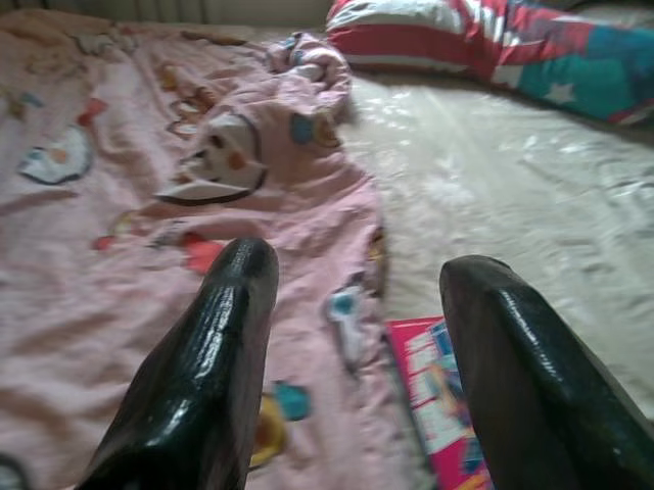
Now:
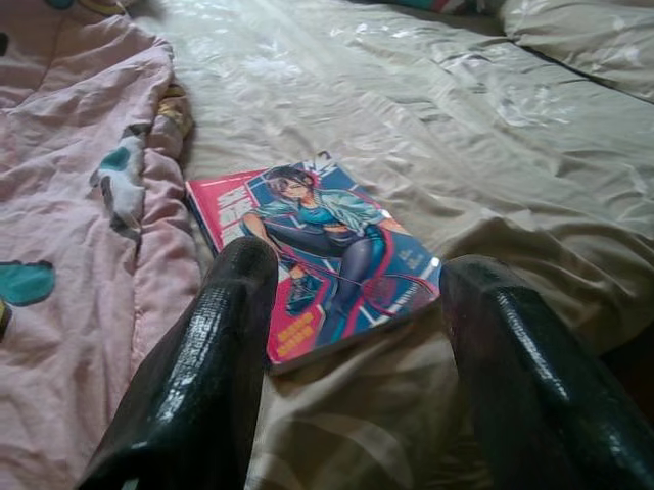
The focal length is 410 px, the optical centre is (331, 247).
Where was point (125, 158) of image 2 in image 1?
[351, 306]
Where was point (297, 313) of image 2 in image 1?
[470, 474]
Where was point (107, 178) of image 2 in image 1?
[340, 323]
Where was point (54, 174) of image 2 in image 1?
[298, 302]
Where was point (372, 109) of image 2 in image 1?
[537, 250]
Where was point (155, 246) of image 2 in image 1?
[372, 391]
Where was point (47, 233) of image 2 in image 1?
[300, 360]
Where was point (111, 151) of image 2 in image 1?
[339, 293]
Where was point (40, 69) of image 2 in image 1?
[282, 195]
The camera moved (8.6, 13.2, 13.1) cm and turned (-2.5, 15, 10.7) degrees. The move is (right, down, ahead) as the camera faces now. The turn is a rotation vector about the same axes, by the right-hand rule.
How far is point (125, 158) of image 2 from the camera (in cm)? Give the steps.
Match in image 1: (351, 306)
Lens distortion: small
Corrected for the turn = (351, 306) rotated by (2.5, -15, -10.7) degrees = (252, 294)
Disparity in y = 294 - 158 = 136 px
Pixels from centre = 294 - 247 = 47 px
Depth = (focal length · move down - pixels from centre · move ahead) / disparity = (410 · 13.2 - 47 · 13.1) / 136 = (5412 - 615.7) / 136 = 4796.3 / 136 = 35.3 cm
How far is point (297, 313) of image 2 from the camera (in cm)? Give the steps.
Match in image 1: (470, 474)
Lens distortion: small
Corrected for the turn = (470, 474) rotated by (2.5, -15, -10.7) degrees = (391, 421)
Disparity in y = 421 - 313 = 108 px
Pixels from centre = 421 - 247 = 174 px
Depth = (focal length · move down - pixels from centre · move ahead) / disparity = (410 · 13.2 - 174 · 13.1) / 108 = (5412 - 2279.4) / 108 = 3132.6 / 108 = 29.0 cm
